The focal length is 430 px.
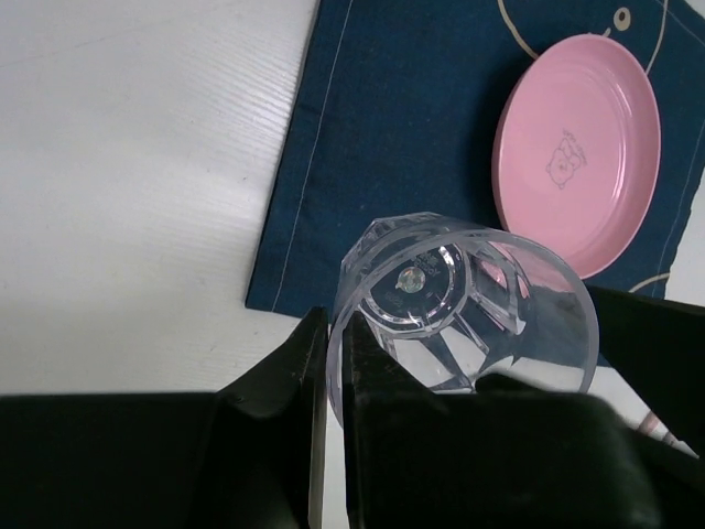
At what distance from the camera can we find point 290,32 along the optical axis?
0.860ft

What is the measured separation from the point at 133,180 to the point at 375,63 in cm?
17.1

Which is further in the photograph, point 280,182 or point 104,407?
point 280,182

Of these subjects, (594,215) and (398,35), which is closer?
(398,35)

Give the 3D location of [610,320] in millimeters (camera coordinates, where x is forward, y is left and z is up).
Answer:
(164, -98, -19)

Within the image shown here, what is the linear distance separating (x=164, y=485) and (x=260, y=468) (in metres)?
0.024

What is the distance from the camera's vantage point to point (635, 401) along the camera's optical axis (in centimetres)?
50.6

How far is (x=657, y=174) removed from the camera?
0.402 m

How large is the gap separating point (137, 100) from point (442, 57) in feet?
0.679

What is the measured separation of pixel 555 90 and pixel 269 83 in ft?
0.786

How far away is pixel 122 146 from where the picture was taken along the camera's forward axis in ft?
0.773

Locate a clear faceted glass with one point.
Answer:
(467,308)

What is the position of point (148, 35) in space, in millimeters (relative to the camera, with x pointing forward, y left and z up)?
(231, 112, 127)

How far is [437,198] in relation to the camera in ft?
1.086

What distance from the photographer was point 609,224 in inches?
16.08

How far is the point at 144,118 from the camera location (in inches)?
9.37

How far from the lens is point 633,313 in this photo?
0.158 m

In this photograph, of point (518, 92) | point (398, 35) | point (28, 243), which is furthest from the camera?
point (518, 92)
